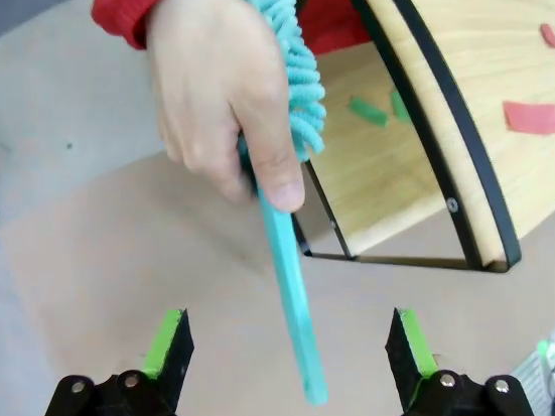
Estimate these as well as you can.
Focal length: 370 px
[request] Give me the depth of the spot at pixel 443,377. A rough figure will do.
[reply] Approximately 9 centimetres.
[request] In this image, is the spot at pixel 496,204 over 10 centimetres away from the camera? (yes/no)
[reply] Yes.
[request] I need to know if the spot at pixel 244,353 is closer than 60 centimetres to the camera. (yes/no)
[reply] Yes.
